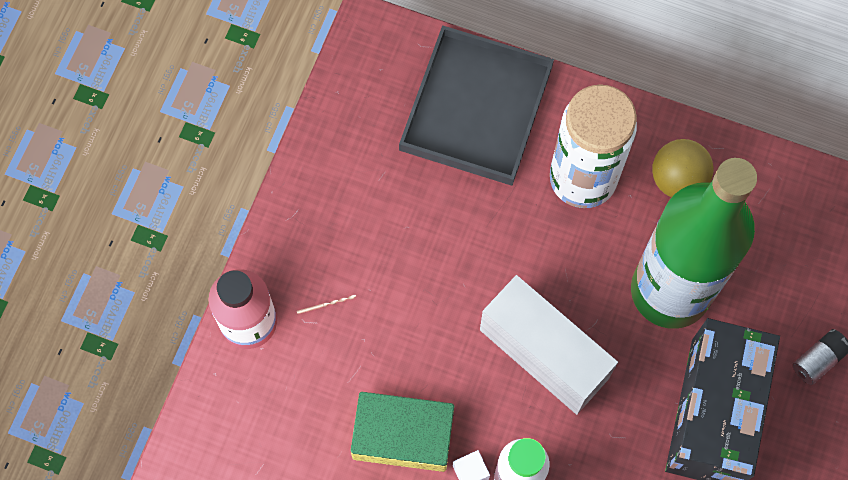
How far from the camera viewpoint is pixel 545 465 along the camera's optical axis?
4.070 ft

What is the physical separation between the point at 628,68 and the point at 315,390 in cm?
54.5

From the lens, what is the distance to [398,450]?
1301 millimetres

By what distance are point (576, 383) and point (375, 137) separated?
32.1 centimetres

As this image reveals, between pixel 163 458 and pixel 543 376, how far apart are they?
351 millimetres

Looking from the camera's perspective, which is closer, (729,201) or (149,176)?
(729,201)

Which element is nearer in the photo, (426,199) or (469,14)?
(426,199)

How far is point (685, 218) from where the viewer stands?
1180mm

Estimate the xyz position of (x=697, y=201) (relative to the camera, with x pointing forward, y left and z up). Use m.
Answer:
(1.168, -0.216, 0.030)

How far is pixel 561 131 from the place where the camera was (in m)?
1.301

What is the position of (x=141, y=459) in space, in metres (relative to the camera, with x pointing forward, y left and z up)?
(1.337, 0.255, -0.198)

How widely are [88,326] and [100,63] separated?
17.13 inches

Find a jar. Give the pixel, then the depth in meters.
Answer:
(592, 146), 1.269 meters

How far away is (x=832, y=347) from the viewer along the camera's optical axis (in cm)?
134.4

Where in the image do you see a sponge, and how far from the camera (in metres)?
[402, 431], 1.307 metres

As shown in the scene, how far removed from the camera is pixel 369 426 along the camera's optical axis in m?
1.308

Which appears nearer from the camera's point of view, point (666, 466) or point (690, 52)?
point (666, 466)

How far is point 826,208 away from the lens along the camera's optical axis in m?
1.413

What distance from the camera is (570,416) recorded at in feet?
4.430
